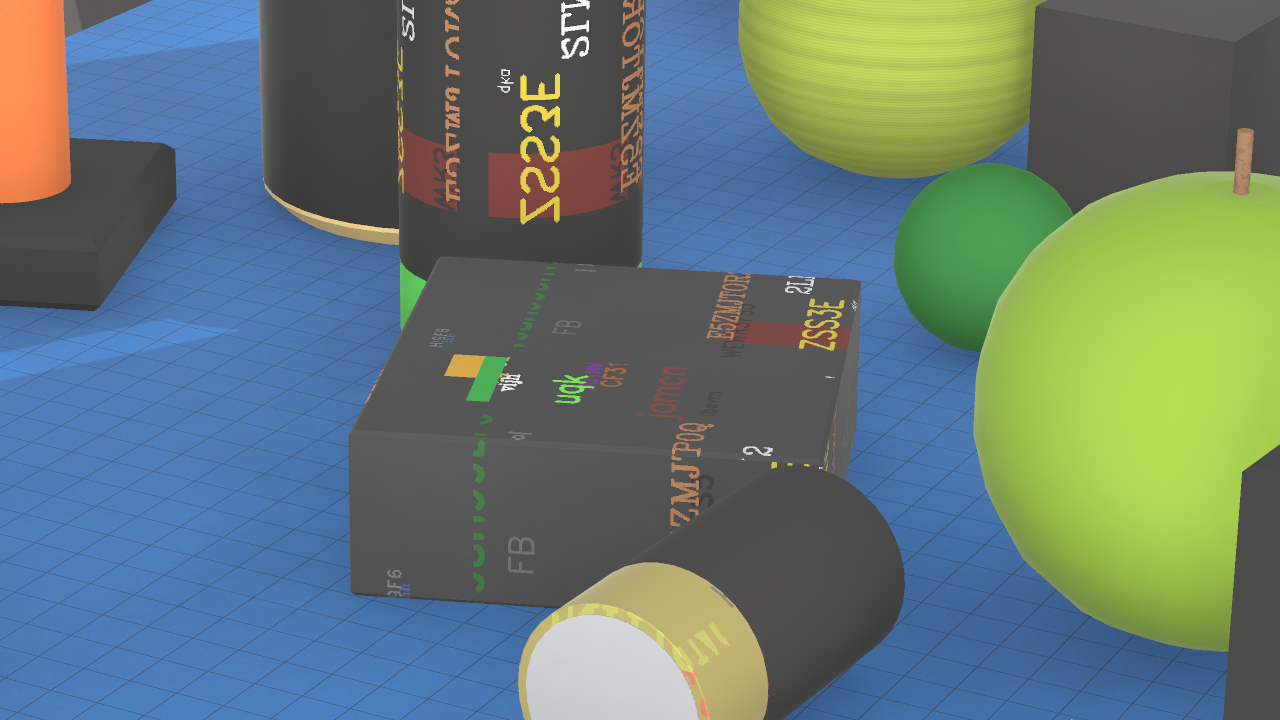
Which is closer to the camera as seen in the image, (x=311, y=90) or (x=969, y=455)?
(x=969, y=455)

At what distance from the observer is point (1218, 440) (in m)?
0.58

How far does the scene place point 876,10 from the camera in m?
0.80

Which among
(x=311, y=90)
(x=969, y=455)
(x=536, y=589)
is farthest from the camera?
(x=311, y=90)

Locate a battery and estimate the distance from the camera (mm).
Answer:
(726, 611), 570 mm

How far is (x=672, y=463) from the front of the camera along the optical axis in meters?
0.62

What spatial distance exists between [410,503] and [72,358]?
128mm

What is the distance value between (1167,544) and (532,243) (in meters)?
0.17

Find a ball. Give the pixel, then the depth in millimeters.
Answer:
(971,245), 726 millimeters

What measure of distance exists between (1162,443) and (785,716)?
7.0 centimetres

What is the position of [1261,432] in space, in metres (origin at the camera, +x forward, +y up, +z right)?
(0.584, -0.011, 0.093)

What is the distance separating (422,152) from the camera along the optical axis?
72.7 cm

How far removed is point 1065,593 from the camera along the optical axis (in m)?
0.62

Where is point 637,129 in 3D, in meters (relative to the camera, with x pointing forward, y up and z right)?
(0.733, 0.043, 0.000)

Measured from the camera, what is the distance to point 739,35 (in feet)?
2.74

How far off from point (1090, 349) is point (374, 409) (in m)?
0.12

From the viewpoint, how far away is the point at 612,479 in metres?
0.63

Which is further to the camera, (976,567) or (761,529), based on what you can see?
(976,567)

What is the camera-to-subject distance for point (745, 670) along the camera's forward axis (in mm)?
568
